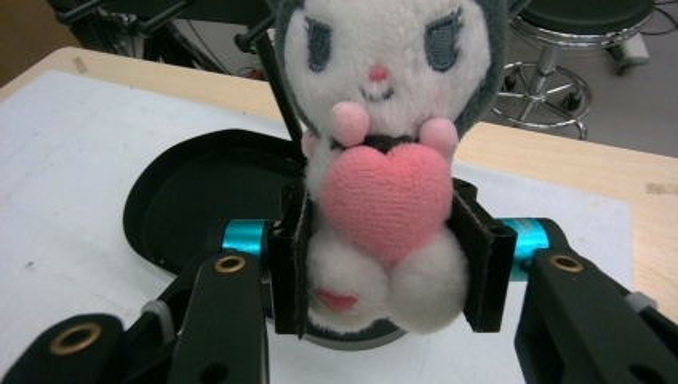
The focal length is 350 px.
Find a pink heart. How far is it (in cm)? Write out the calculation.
Position in the image: (384, 204)
Edge pixels: (354, 239), (423, 145)
Span in the image = sqrt((423 - 354)^2 + (239 - 145)^2) = 117 px
Physical span ≈ 2.6 cm
Distance from the camera = focal length * physical span / span in the image = 350 * 2.6 / 117 = 7.8 cm
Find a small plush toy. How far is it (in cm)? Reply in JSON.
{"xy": [392, 63], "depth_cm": 7.2}
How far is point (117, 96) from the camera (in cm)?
47.5
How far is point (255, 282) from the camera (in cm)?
6.3
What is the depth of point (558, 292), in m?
0.06
